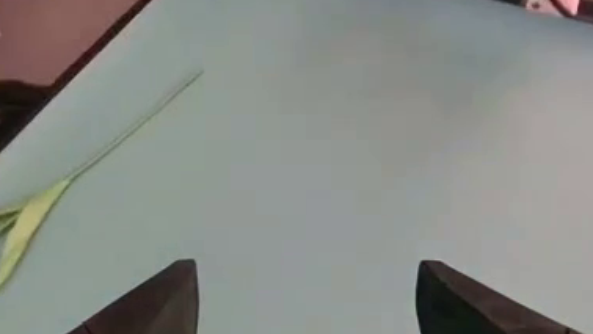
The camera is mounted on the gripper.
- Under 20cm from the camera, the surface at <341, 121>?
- no
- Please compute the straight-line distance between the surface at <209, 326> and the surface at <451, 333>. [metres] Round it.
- 0.29m
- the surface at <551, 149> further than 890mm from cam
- no
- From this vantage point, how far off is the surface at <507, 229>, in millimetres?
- 419mm
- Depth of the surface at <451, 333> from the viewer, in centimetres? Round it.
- 9cm
